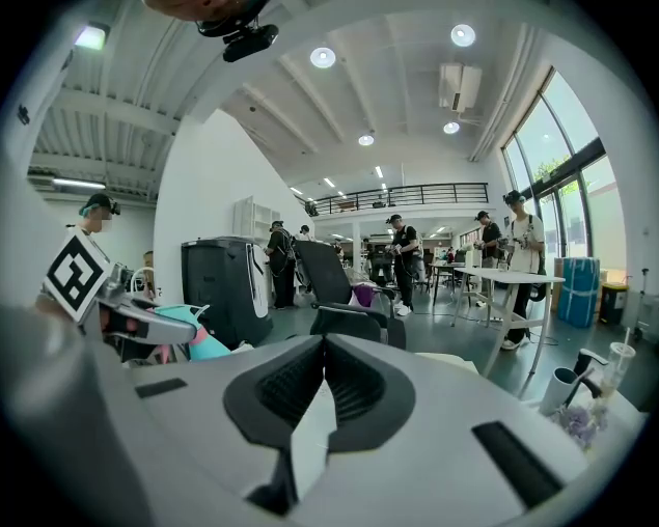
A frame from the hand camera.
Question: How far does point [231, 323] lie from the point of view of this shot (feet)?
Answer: 3.7 ft

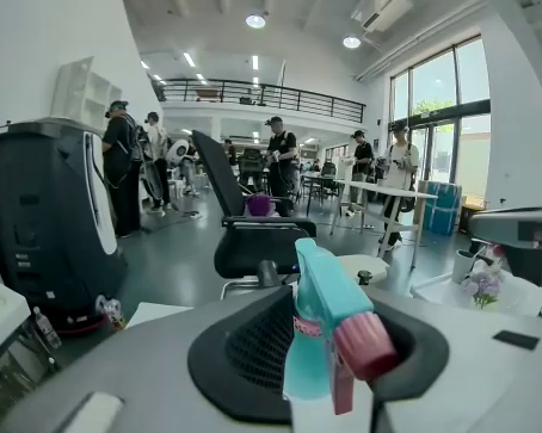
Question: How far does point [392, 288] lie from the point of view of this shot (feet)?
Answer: 3.9 ft

